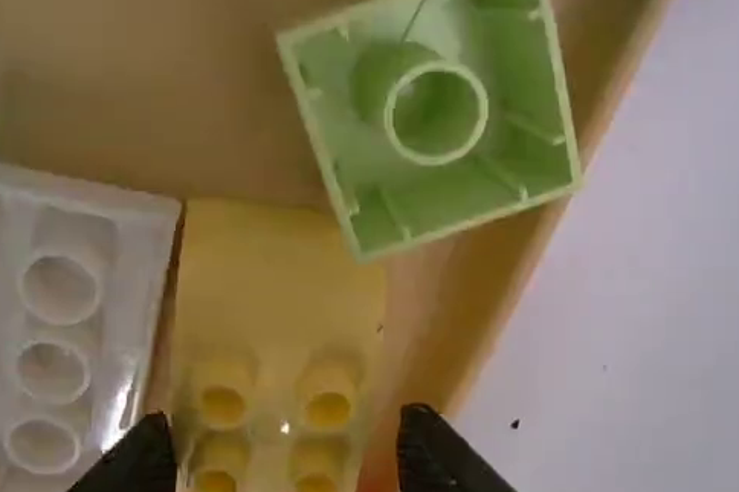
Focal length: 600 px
[request] How far is the white block @ [52, 341] in front of your fingers, counting only the direction they point? Round it.
[reply] 0.01 m
[request] Could you tell me how far to the left or right the white block @ [52, 341] is from the fingers? Round it.
[reply] Left 0.04 m
[request] aim check on the yellow block @ [274, 266], tolerance 0.051 m
Answer yes or no.
[reply] Yes
